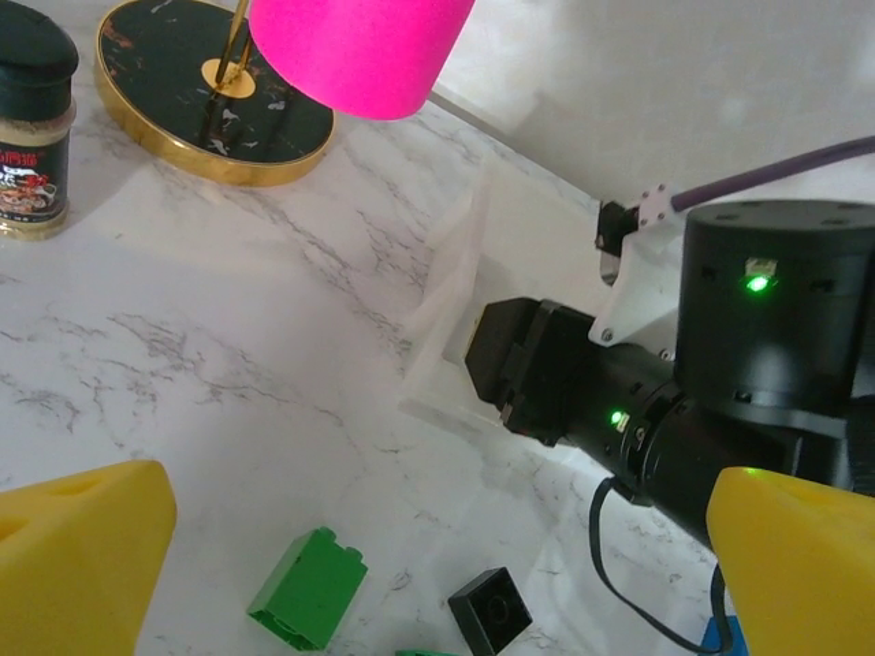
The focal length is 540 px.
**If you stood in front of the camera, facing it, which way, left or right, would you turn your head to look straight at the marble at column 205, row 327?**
Right.

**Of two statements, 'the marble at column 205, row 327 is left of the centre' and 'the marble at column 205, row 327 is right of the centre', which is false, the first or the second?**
The second.

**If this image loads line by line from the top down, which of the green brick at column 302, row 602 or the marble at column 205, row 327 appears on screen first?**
The marble.

